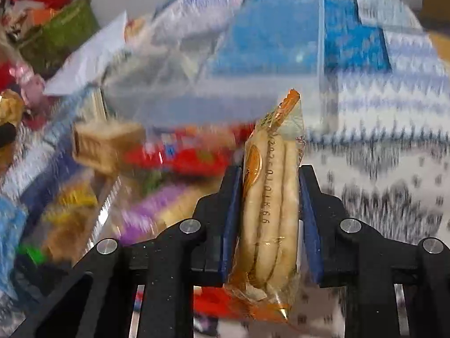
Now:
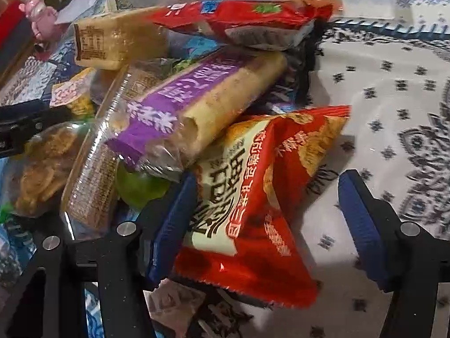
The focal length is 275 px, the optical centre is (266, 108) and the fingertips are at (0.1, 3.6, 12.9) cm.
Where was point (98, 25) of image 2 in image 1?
[95, 137]
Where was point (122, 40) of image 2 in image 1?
[114, 152]
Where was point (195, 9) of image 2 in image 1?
[162, 155]
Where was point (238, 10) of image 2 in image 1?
[187, 160]
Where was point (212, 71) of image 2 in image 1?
[175, 189]
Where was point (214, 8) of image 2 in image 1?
[173, 154]
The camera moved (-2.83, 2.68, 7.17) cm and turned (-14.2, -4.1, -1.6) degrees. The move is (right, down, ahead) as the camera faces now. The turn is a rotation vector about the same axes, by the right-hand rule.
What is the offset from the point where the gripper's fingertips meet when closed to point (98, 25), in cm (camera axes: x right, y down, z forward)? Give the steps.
Same point in image 1: (95, 137)
Lens distortion: too large to triangulate
Estimated depth ≈ 16.4 cm
Right of the camera ≈ -12.0 cm
Down from the camera ≈ -5.9 cm
Offset = (right, down, depth) − fingertips = (-12.0, -5.9, 16.4) − (0.1, 3.6, 12.9) = (-12.1, -9.5, 3.5) cm
Would closing now pinch that exact spot? no
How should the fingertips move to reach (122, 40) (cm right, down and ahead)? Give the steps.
Same point in image 1: (114, 152)
Lens distortion: too large to triangulate
Estimated depth ≈ 16.3 cm
Right of the camera ≈ -9.7 cm
Down from the camera ≈ -4.6 cm
Offset = (right, down, depth) − fingertips = (-9.7, -4.6, 16.3) − (0.1, 3.6, 12.9) = (-9.8, -8.2, 3.4) cm
Would closing now pinch that exact spot? no
